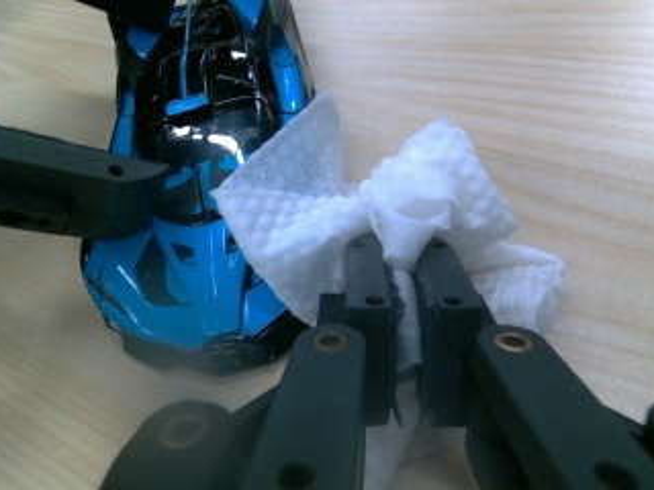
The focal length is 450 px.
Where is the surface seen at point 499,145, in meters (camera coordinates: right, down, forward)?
(0.054, -0.031, 0.134)

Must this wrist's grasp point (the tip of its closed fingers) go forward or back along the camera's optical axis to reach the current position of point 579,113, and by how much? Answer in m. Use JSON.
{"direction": "forward", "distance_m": 0.022}

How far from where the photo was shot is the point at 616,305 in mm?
102

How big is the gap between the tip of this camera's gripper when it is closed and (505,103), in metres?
0.07

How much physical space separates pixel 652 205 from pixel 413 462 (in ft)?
0.30

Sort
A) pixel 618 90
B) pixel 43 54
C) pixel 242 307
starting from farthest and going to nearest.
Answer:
1. pixel 43 54
2. pixel 618 90
3. pixel 242 307

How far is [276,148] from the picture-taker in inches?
3.66

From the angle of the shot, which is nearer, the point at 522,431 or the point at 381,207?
the point at 522,431

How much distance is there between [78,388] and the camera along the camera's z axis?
124mm

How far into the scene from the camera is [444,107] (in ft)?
0.49

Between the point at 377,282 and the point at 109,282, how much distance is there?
7.0cm

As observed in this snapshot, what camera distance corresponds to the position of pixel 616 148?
4.89 inches

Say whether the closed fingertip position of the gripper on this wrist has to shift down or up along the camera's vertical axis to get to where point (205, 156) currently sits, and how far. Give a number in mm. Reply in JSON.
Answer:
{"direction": "up", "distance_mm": 30}

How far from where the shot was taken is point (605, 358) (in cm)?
9.6

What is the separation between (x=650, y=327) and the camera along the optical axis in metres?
0.10

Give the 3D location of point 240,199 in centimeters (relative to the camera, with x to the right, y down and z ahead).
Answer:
(-1.7, -0.9, 8.8)

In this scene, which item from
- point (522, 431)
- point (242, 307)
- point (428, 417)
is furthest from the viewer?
point (242, 307)

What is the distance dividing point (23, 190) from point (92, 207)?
0.041ft

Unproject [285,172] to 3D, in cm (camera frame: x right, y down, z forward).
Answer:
(-0.8, -1.5, 9.3)

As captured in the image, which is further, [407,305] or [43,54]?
[43,54]

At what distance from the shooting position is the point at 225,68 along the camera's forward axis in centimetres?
13.0

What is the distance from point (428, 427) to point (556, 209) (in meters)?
0.07

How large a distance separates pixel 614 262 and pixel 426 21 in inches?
4.78

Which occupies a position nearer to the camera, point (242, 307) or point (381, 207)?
point (381, 207)

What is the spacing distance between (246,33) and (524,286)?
0.11 m

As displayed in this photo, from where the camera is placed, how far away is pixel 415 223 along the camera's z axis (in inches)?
3.11

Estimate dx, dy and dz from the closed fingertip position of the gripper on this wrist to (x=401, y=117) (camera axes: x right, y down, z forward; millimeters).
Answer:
(9, -50, 39)
